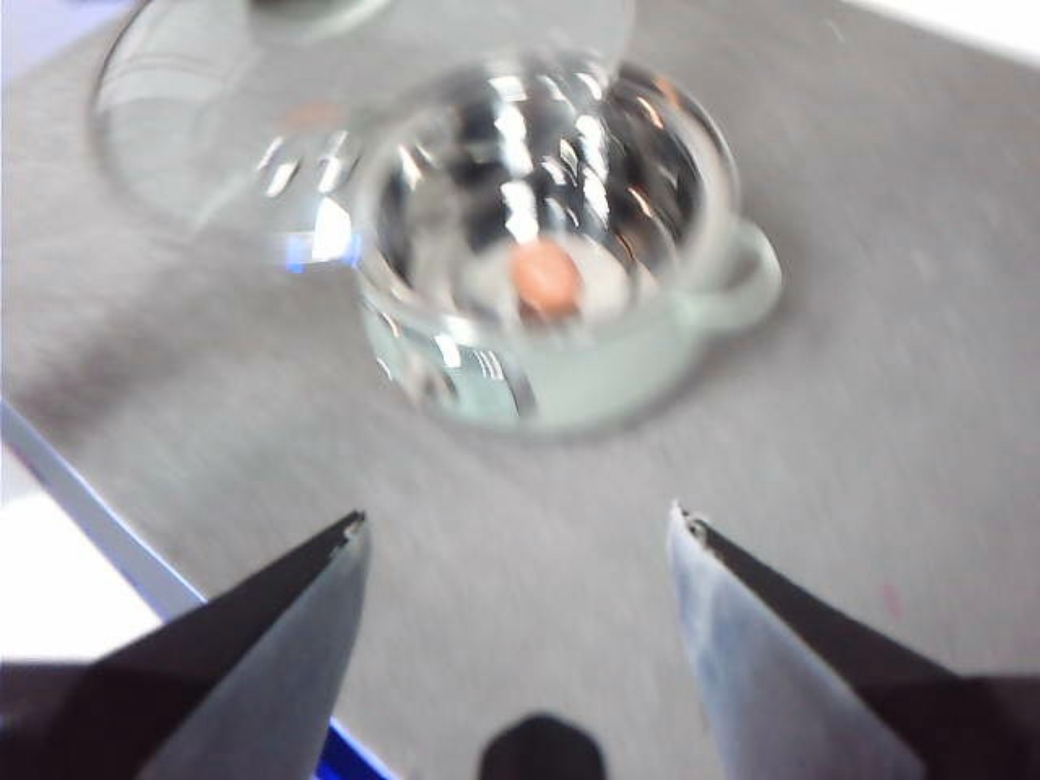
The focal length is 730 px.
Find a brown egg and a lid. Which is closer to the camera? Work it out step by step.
Brown egg: pixel (546, 280), depth ≈ 48.5 cm
Lid: pixel (239, 109), depth ≈ 70.1 cm
Compare the depths: 48.5 < 70.1
Answer: brown egg
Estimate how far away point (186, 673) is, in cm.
7.4
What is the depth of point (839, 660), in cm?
8.4
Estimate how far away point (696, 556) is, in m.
0.119
